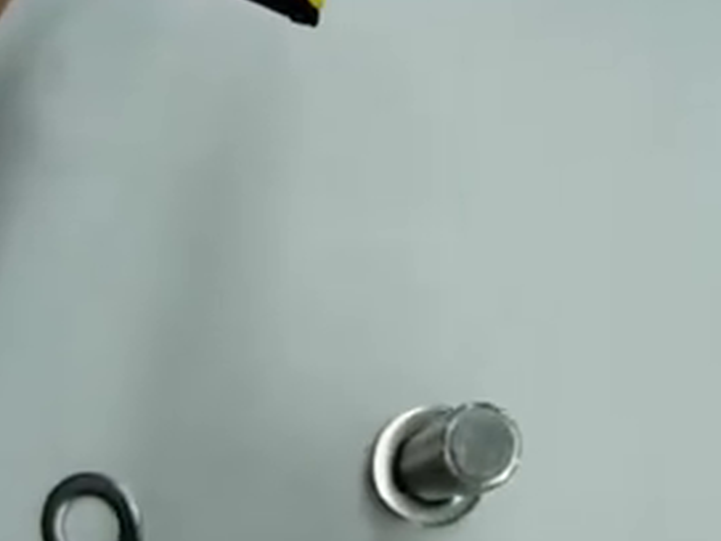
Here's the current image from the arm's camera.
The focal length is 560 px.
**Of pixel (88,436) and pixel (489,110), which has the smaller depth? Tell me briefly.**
Pixel (88,436) is nearer the lens.

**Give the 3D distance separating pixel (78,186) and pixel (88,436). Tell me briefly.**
Straight line: 9.8 cm.

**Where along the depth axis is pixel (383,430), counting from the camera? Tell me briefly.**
17.0 cm or so.

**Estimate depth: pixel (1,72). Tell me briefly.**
Roughly 22.7 cm.

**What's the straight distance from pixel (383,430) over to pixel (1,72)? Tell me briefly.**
My estimate is 24.6 cm.

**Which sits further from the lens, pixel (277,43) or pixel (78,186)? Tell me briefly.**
Farther: pixel (277,43)

